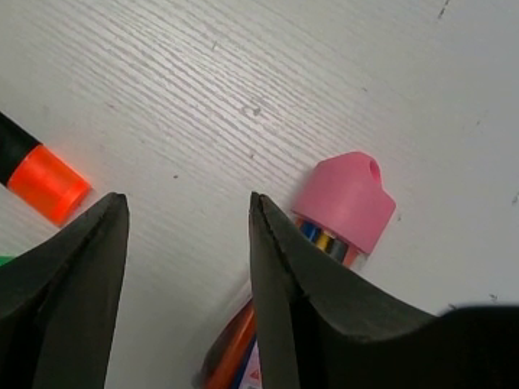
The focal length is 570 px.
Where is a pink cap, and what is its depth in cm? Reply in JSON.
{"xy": [344, 198], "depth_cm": 25.1}
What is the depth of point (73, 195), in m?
0.273
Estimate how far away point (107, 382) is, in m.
0.280
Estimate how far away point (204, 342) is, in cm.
28.3
